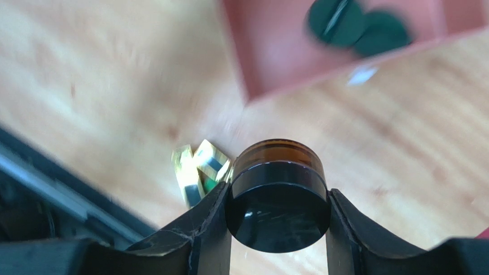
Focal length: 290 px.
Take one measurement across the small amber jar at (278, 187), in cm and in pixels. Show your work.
True size ≈ 5.5 cm
Edge pixels: (278, 139), (278, 253)
Apparent size = 253 - 139 = 114 px
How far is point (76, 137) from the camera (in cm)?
35.9
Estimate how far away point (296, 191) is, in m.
0.12
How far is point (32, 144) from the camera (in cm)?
36.2
